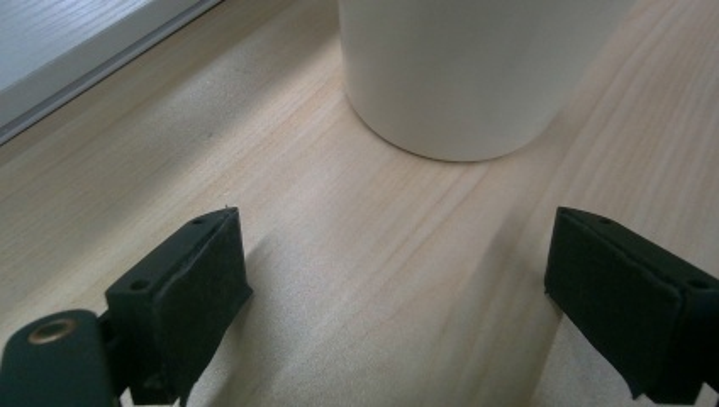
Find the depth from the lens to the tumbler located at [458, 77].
9.7 cm
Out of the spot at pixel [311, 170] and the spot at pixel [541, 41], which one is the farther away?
the spot at pixel [311, 170]
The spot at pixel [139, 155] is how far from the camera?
13.1 cm
